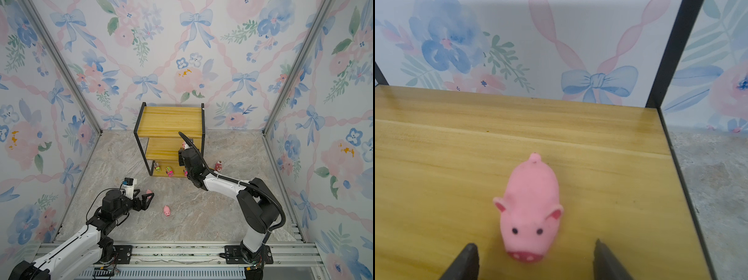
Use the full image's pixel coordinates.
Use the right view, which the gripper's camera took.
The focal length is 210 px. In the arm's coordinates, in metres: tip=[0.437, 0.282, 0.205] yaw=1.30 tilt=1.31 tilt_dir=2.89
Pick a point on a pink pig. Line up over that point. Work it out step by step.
Pink pig: at (531, 210)
Going straight down, the gripper lands at: (532, 254)
Offset right in the picture: about 0.001 m
Offset up in the picture: about 0.013 m
Picture right, in the arm's axes = (cos(yaw), sin(yaw)) = (cos(1.30), sin(1.30)) = (0.267, 0.964)
Picture up, in the arm's axes = (-sin(yaw), cos(yaw)) = (-0.964, 0.267)
Move = offset right * picture right + offset up * picture up = 0.001 * (0.267, 0.964) + 0.013 * (-0.964, 0.267) = (-0.012, 0.004) m
Goal = tip + move = (0.437, 0.282) + (-0.012, 0.004) = (0.425, 0.286) m
Distance to move = sqrt((-0.012)^2 + 0.004^2) = 0.013 m
Already lined up (within 0.02 m)? 0.013 < 0.02, so yes
